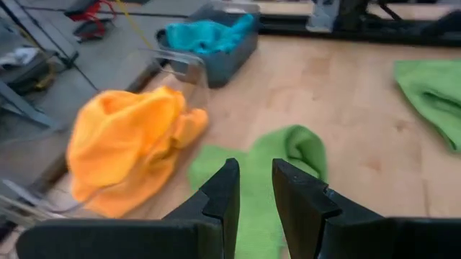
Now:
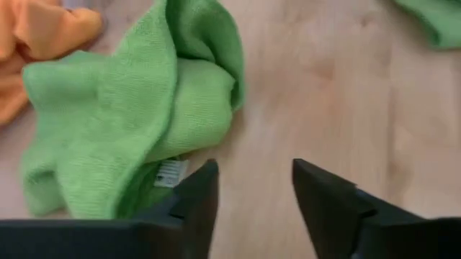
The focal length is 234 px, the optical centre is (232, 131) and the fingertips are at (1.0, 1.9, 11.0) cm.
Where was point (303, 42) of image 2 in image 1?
[356, 142]
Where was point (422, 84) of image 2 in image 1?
[447, 179]
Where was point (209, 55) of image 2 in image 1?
[299, 155]
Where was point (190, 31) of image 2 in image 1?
[293, 145]
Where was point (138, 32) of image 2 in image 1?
[263, 144]
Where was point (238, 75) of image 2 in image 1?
[320, 171]
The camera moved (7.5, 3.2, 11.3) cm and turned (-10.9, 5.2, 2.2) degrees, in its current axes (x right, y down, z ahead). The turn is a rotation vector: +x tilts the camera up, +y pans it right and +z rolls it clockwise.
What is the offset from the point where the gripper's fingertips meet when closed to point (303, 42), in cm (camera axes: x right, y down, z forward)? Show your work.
Same point in image 1: (356, 142)
Lens distortion: small
Corrected for the turn = (356, 142) rotated by (10.9, -5.2, -2.2) degrees = (331, 93)
Parallax in y = 93 − 42 = 51 px
Pixels from centre = 93 − 131 = -38 px
Depth = (focal length × move down − pixels from centre × move ahead) / parallax = (234 × 3.2 − (-38) × 11.3) / 51 = (748.8 − (-429.4)) / 51 = 1178.2 / 51 = 23.1 cm
Right of the camera = (x − centre x) × depth / focal length = (303 − 232) × 23.1 / 234 = 7.0 cm
Down from the camera = (y − centre y) × depth / focal length = (42 − 131) × 23.1 / 234 = -8.8 cm
Offset = (right, down, depth) − fingertips = (7.0, -8.8, 23.1) − (1.0, 1.9, 11.0) = (6.0, -10.7, 12.1) cm
Between the fingers? no
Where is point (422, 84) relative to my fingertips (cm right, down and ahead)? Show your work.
Same point in image 1: (447, 179)
Lens distortion: small
Corrected for the turn = (447, 179) rotated by (10.9, -5.2, -2.2) degrees = (408, 125)
Parallax in y = 125 − 84 = 41 px
Pixels from centre = 125 − 131 = -6 px
Depth = (focal length × move down − pixels from centre × move ahead) / parallax = (234 × 3.2 − (-6) × 11.3) / 41 = (748.8 − (-67.8)) / 41 = 816.6 / 41 = 19.9 cm
Right of the camera ≈ 16.4 cm
Down from the camera ≈ -4.1 cm
Offset = (right, down, depth) − fingertips = (16.4, -4.1, 19.9) − (1.0, 1.9, 11.0) = (15.4, -6.0, 8.9) cm
Between the fingers? no
